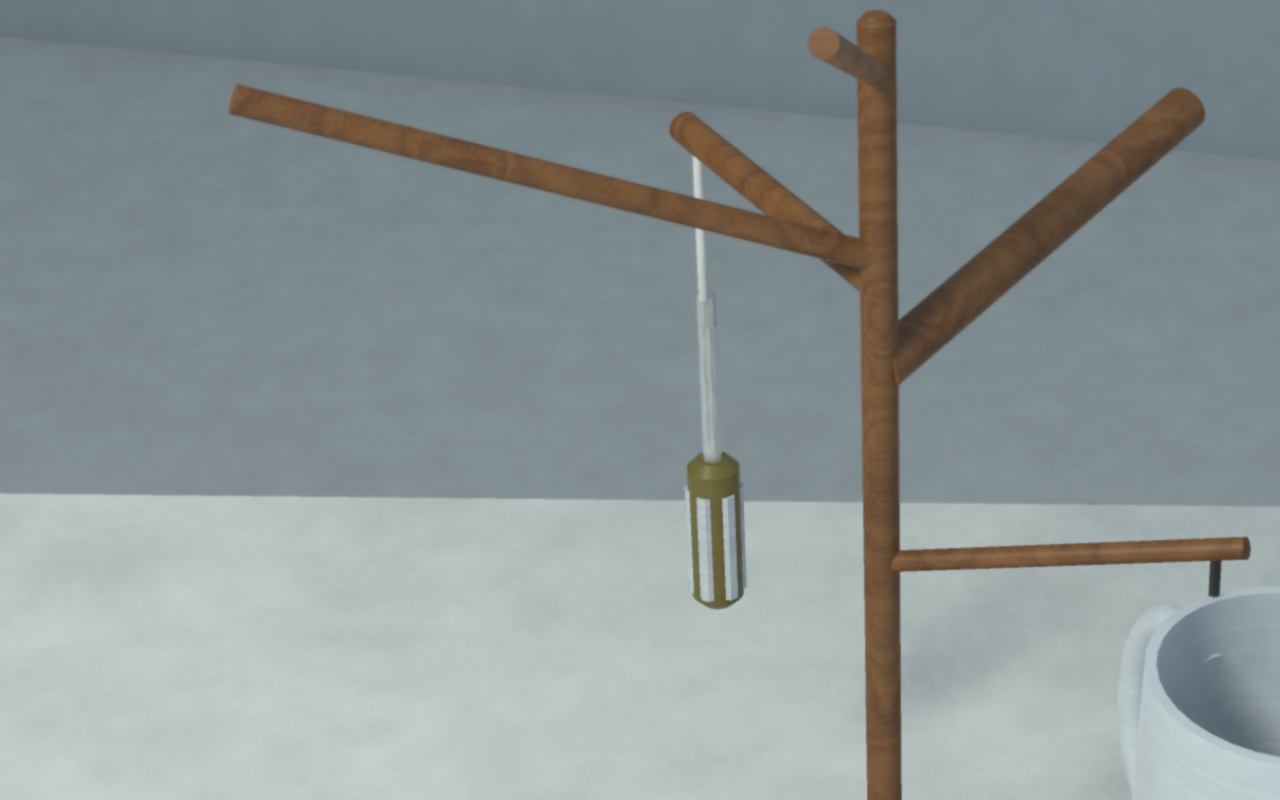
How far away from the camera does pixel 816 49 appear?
584 millimetres

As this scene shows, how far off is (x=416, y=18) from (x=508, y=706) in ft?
9.27

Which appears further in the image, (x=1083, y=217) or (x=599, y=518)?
(x=599, y=518)

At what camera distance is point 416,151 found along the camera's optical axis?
728 mm

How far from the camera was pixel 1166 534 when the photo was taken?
1133mm

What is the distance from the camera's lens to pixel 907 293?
3.19m

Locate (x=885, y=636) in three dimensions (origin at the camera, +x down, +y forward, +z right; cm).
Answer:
(6.6, 81.8, 6.9)

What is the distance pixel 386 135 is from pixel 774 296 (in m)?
2.48

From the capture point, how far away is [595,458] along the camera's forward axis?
9.483 feet

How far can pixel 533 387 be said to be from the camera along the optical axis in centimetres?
303.3

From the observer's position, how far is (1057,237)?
0.82 metres

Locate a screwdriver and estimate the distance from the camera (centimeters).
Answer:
[714,489], 89.5 centimeters

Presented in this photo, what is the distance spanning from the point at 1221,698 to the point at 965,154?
277.3 cm

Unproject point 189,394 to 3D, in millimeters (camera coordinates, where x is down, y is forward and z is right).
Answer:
(-6, 3056, -472)

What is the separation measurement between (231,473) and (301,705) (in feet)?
6.12

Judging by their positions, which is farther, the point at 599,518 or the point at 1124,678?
the point at 599,518

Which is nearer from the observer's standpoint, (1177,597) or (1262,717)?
(1262,717)

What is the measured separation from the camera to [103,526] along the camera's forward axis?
3.868ft
